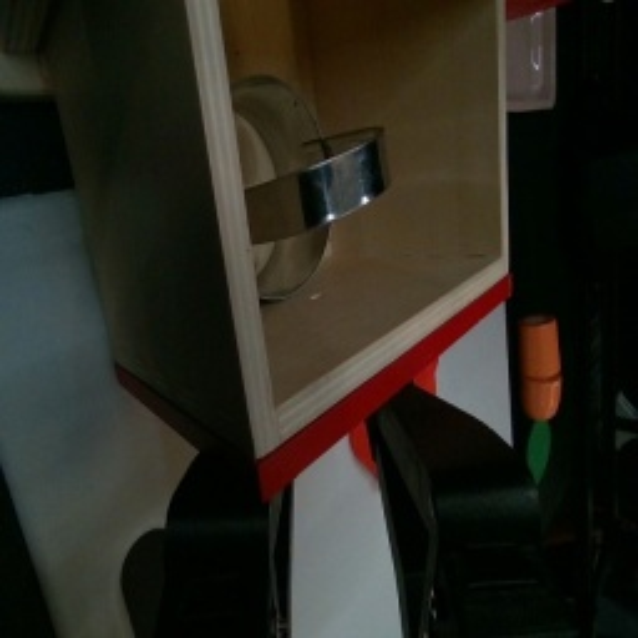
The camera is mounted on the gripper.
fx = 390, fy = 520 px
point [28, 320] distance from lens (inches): 5.0
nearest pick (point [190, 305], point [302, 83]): point [190, 305]
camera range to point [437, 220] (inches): 5.8
